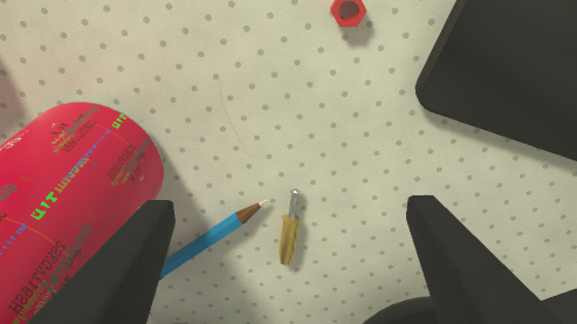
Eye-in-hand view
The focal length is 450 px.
Query: How far off are the gripper fingertips from the nut near (x=354, y=19)? No need to be exact.
Result: 10 centimetres.
Query: What's the approach-axis offset to the pencil near (x=210, y=238) from the fingertips? No need to be exact.
Result: 9 centimetres.
Query: Left/right offset of the can near (x=28, y=228) with respect to the end effector? No need to be exact.
Result: Left by 8 centimetres.
Query: What's the approach distance from the fingertips to the phone near (x=562, y=62)? No need to be exact.
Result: 8 centimetres.
Query: What advance is still needed to bring the fingertips level with the can near (x=28, y=228)? No need to be exact.
Result: 1 centimetre.
Query: By how much, and which way, is the phone near (x=562, y=62) off to the side of the gripper? No need to be exact.
Result: Right by 12 centimetres.
